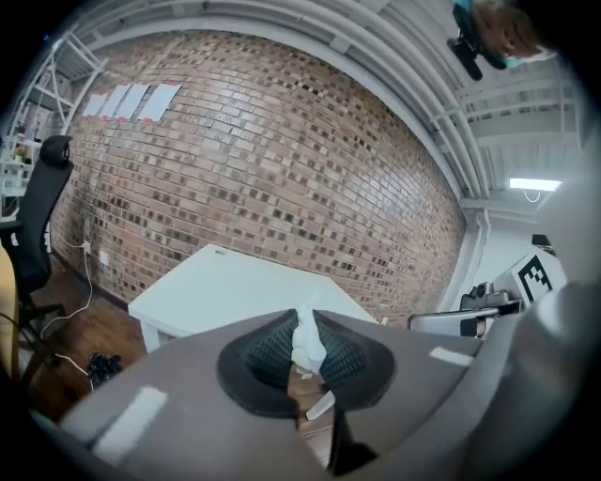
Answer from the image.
- Which is closest to the camera between the spot at column 306, row 188 and the tissue located at column 306, row 340?
- The nearer one is the tissue located at column 306, row 340.
- Find the depth of the table located at column 225, row 287.
- The table located at column 225, row 287 sits about 41.3 centimetres away.
- Please tell me the depth of the spot at column 194, row 274 as seen from the camera.
- It's 39.6 centimetres away.
- Now find how far the spot at column 396, row 158 is from the table located at column 225, row 287.
- approx 152.4 centimetres
- For the log: distance between the tissue located at column 306, row 340 and the spot at column 306, row 188?
- About 83.6 centimetres apart.
